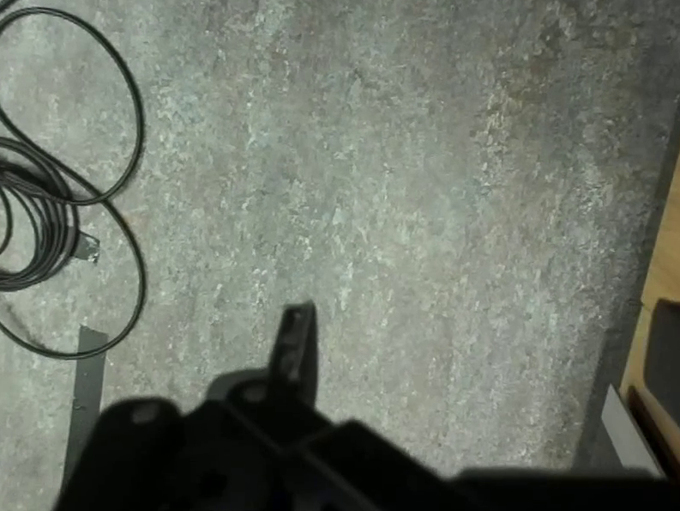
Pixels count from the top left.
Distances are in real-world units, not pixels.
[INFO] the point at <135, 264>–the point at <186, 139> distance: 8.7 inches
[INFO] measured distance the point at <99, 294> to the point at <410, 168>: 21.4 inches
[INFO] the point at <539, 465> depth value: 37.2 inches
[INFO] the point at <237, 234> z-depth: 37.9 inches
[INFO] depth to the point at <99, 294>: 40.8 inches
